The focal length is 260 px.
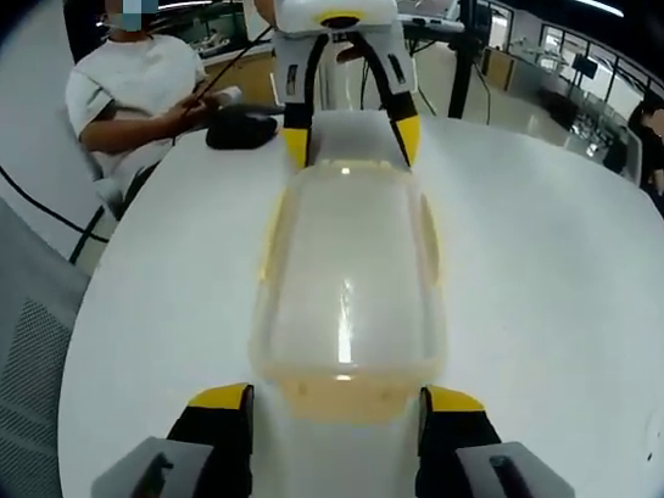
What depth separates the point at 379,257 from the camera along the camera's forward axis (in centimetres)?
17.2

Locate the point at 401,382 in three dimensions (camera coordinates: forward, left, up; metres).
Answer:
(0.120, -0.037, -0.071)

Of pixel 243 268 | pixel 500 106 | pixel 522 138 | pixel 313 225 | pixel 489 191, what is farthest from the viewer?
pixel 500 106

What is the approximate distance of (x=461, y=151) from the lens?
25.8cm

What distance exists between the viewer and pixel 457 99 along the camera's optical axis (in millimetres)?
450

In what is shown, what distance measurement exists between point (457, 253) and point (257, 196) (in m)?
0.17

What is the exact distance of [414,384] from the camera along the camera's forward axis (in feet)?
0.39

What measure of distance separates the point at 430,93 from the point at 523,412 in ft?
9.24

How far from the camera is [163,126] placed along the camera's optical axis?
0.51 metres

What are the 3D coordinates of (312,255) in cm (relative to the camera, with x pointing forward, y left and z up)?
(17.6, 1.3, -0.4)

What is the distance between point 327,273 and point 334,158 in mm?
135

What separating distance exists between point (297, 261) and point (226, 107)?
30.94 inches

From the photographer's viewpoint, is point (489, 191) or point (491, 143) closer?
point (489, 191)

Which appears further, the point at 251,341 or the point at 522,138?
the point at 522,138

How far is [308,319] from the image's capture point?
14.7 cm

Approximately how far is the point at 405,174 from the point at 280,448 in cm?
23.4

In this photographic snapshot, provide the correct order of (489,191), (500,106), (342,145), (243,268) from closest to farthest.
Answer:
(243,268) < (489,191) < (342,145) < (500,106)

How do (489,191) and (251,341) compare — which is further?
(489,191)

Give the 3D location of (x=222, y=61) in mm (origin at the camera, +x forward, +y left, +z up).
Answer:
(1161, 668, 1164)

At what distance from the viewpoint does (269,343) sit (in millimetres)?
139

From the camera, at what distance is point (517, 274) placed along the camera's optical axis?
0.16 m

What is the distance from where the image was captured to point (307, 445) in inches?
4.07

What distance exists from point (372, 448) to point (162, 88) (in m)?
0.84
